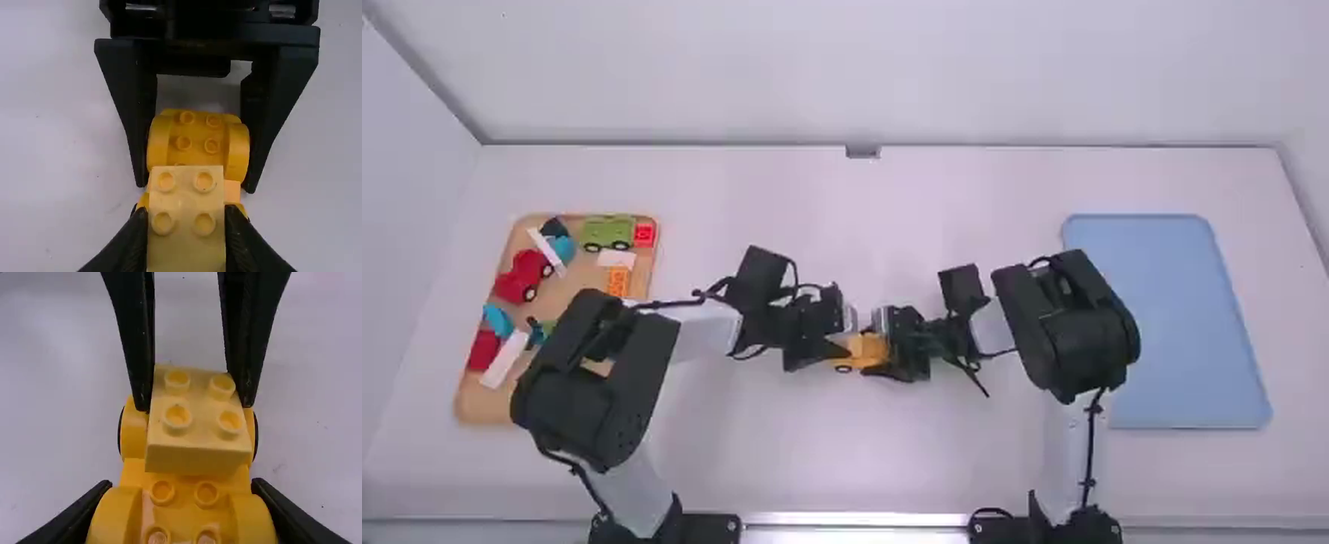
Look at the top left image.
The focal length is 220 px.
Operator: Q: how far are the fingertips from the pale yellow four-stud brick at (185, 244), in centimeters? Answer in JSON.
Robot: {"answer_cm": 1.2}
